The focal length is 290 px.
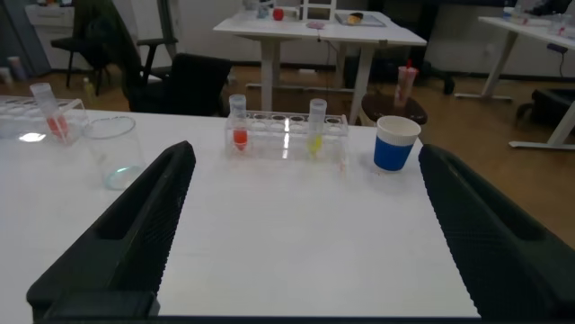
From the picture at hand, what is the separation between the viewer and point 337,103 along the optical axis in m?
2.617

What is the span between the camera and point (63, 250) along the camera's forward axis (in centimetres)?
40.0

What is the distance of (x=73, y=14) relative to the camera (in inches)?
106.81

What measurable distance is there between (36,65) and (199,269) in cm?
360.3

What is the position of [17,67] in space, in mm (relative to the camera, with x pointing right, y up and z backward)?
(-2534, 920, -2732)

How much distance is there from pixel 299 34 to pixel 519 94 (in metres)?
2.696

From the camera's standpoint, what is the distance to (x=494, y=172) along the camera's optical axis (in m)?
1.835

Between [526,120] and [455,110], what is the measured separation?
56.1 cm

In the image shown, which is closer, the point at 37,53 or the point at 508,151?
the point at 508,151

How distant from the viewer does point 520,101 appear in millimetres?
2798

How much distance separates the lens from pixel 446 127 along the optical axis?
2.298m

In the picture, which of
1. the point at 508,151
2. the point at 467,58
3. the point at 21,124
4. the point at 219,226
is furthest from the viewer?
the point at 467,58

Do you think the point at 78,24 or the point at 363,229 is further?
the point at 78,24

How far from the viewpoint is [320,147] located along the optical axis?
57.5 centimetres

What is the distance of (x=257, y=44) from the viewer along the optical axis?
3318 mm

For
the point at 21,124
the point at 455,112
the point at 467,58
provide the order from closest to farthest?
the point at 21,124 < the point at 455,112 < the point at 467,58

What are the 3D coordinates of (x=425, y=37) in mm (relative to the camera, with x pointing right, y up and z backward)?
(1419, 1292, -2928)

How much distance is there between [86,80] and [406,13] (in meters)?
2.983

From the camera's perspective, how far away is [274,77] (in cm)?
280.1

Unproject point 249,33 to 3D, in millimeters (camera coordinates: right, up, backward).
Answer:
(-198, 724, -1602)

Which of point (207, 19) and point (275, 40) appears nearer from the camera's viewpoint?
point (275, 40)

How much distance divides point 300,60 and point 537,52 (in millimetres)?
2606

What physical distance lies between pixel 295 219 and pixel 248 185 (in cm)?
11.4
